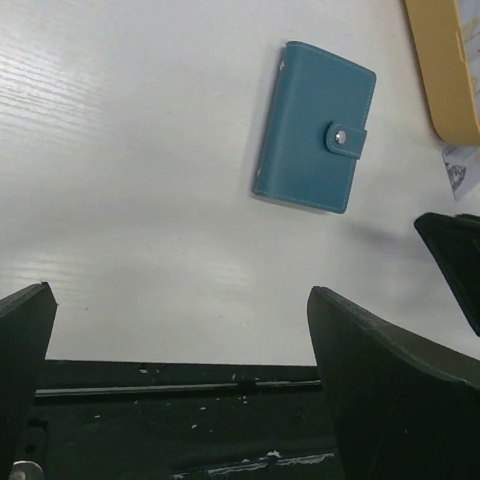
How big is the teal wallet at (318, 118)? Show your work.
Actual size ≈ 10.3 cm
Endpoints: (300, 204), (333, 54)
Size in pixels = √((333 − 300)² + (204 − 54)²) = 154 px
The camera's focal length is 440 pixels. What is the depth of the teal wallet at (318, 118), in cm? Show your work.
Depth = focal length × actual size ÷ size in pixels = 440 × 10.3 ÷ 154 = 29.4 cm
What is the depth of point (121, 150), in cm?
26.6
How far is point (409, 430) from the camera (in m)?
0.08
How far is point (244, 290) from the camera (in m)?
0.33
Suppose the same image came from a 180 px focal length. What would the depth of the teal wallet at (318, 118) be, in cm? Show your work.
Depth = focal length × actual size ÷ size in pixels = 180 × 10.3 ÷ 154 = 12.0 cm
